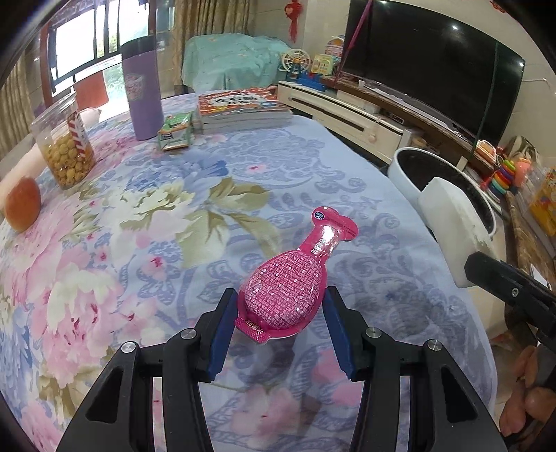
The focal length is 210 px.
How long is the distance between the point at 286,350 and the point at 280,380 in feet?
0.068

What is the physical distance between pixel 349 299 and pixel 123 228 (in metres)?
0.220

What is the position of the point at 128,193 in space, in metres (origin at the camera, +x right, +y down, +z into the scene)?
(-0.186, -0.056, 0.208)

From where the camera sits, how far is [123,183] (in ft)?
0.723

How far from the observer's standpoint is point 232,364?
0.390 feet

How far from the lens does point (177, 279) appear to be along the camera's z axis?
0.151 m

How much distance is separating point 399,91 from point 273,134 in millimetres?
1273

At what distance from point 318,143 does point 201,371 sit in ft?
1.052

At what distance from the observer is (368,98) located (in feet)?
3.382

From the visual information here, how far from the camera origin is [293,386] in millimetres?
113

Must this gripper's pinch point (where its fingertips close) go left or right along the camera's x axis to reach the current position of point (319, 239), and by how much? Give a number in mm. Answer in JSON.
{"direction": "right", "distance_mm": 25}

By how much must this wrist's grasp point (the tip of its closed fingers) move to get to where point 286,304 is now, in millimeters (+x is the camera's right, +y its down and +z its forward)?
(3, -3, -28)

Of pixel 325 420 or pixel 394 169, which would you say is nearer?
pixel 325 420

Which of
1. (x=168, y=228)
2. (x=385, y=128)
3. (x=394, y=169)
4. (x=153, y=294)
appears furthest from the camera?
(x=385, y=128)

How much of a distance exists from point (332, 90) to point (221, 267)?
5.231 ft

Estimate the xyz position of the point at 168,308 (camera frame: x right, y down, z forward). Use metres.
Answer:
(-0.082, 0.051, 0.136)

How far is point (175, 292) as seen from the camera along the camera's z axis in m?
0.144

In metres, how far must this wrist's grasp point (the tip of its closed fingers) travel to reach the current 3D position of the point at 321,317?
0.038

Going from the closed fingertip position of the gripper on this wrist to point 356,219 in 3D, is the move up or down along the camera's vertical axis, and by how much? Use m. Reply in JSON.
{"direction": "up", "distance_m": 0.055}

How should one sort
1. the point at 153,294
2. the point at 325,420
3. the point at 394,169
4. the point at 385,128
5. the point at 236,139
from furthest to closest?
1. the point at 385,128
2. the point at 236,139
3. the point at 394,169
4. the point at 153,294
5. the point at 325,420

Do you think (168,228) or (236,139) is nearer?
(168,228)

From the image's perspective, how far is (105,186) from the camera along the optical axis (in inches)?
8.48

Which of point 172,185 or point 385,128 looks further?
point 385,128

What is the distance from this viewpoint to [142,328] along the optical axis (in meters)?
0.123

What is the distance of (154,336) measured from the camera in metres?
0.122

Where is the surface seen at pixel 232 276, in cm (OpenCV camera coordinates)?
(-3.6, 2.8, 15.8)

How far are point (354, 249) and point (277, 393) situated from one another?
0.132m
